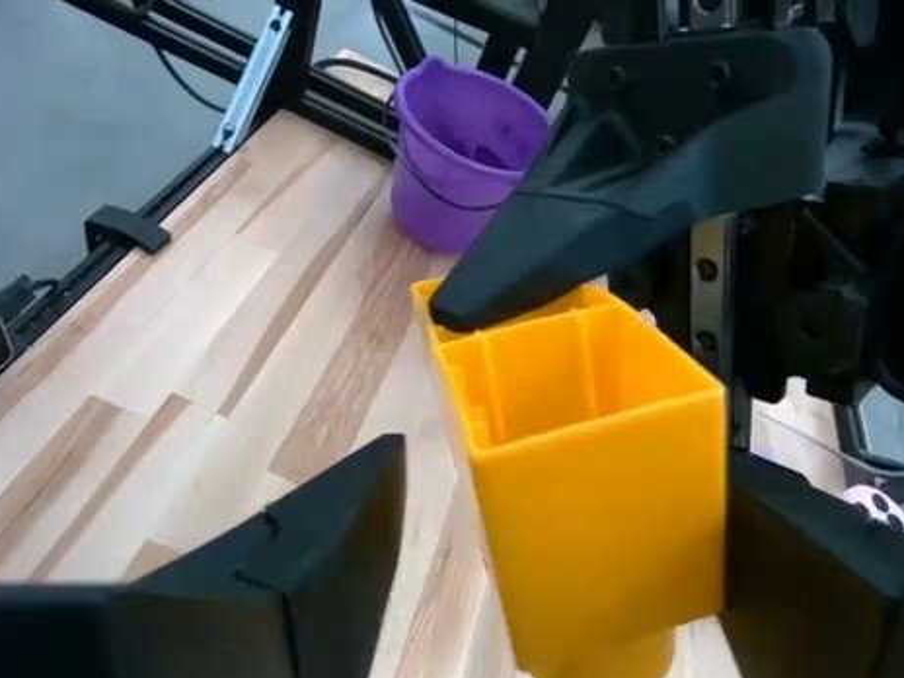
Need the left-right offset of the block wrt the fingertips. Looks like 0.3 centimetres to the right.
